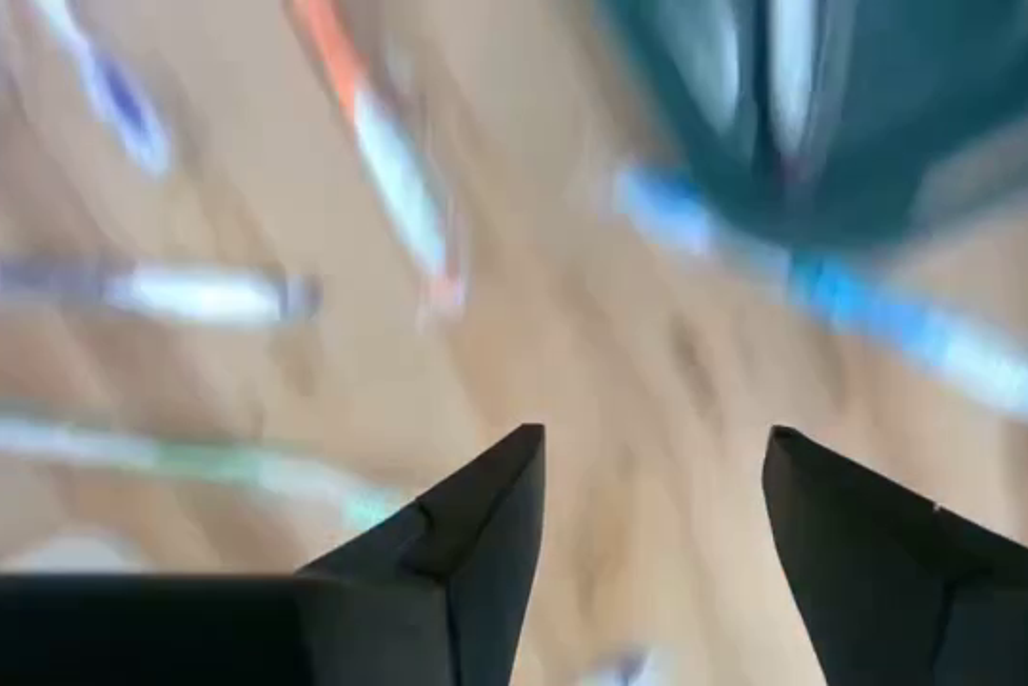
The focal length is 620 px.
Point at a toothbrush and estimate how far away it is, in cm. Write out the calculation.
Position in the image: (393, 159)
Edge pixels: (364, 161), (409, 140)
Size in pixels = √((409 − 364)² + (161 − 140)²) = 50 px
Actual size ≈ 1.7 cm
Distance from the camera = focal length × actual size ÷ size in pixels = 620 × 1.7 ÷ 50 = 21.1 cm
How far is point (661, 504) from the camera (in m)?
0.237
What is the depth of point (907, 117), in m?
0.190
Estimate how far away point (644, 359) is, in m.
0.221
